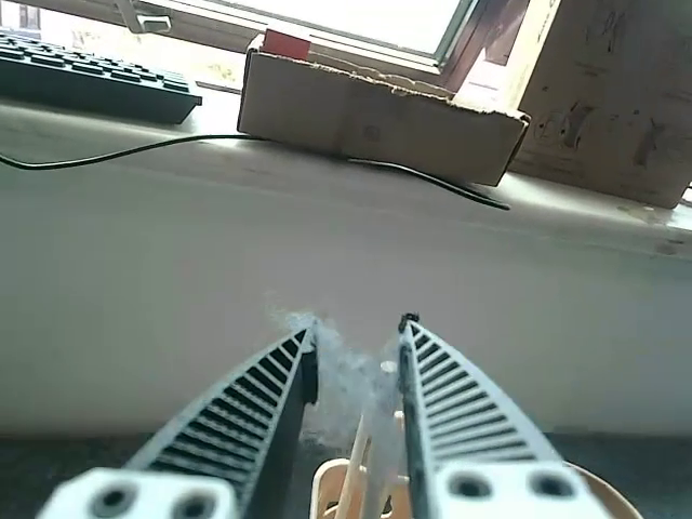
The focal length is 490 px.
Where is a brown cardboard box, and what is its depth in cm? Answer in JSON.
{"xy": [380, 119], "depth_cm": 30.9}
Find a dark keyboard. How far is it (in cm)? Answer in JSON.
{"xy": [87, 81], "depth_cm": 27.4}
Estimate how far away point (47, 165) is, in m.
0.252
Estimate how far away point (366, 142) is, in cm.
31.7
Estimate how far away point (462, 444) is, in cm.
8.5
